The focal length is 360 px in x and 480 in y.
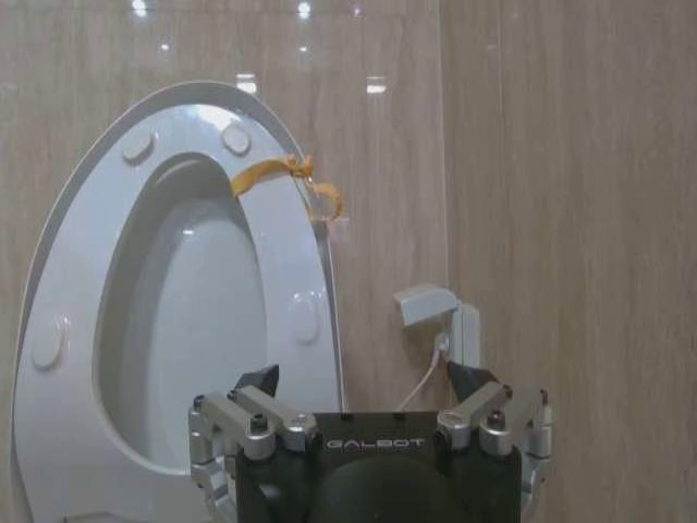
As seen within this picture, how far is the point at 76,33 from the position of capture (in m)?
0.708

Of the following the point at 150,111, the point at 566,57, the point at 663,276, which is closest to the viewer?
the point at 663,276

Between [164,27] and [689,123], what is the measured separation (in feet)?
2.792

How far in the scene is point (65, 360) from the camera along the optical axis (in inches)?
15.03

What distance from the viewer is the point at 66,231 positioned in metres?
0.429

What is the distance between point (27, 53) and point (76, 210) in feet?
1.550

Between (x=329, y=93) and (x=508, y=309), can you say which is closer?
(x=508, y=309)

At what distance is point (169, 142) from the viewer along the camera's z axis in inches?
18.33

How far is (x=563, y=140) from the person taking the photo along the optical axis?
1.354 feet

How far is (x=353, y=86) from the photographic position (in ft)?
2.550

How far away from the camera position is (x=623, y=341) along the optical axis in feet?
1.101

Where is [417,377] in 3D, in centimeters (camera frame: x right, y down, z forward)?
(14.3, 17.9, 74.4)

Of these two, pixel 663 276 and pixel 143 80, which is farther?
pixel 143 80

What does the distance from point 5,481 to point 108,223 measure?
23.0 centimetres

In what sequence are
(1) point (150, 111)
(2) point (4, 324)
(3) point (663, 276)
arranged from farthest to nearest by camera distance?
(2) point (4, 324) > (1) point (150, 111) > (3) point (663, 276)

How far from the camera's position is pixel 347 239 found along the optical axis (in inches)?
29.89

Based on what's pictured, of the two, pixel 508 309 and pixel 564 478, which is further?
pixel 508 309

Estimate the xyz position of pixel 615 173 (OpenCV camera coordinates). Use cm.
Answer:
(26.1, -6.7, 34.0)

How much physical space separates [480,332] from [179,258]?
50.9 cm

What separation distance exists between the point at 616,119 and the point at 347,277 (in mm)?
510

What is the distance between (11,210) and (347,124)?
26.43 inches

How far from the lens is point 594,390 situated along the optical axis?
0.373 m

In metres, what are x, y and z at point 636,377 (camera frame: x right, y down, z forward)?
(0.267, 0.079, 0.322)
